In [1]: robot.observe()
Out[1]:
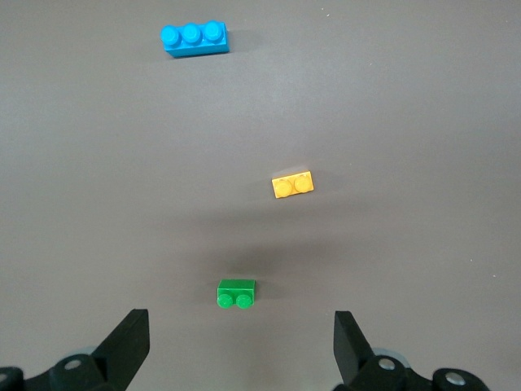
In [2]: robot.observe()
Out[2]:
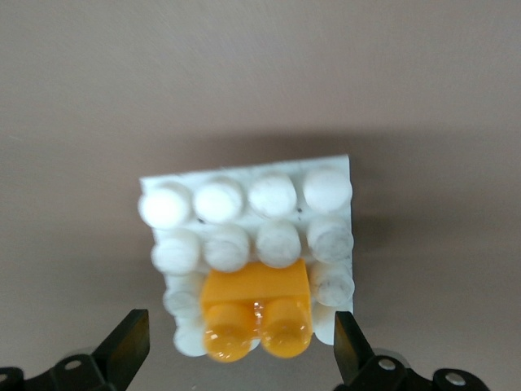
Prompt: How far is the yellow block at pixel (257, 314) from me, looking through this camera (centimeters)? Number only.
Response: 17.3

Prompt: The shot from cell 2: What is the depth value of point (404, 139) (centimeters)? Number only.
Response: 19.1

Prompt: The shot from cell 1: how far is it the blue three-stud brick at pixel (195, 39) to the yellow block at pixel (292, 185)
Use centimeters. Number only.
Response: 25.8

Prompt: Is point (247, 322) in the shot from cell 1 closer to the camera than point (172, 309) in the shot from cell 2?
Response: No.

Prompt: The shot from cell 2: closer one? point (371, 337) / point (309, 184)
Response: point (309, 184)

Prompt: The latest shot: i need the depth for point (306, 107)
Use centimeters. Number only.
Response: 18.5

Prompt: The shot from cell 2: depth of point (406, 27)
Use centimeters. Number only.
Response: 17.2

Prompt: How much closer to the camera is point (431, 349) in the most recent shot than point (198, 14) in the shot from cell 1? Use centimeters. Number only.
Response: 25.0

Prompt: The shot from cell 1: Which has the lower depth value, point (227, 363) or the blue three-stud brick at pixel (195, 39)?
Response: blue three-stud brick at pixel (195, 39)

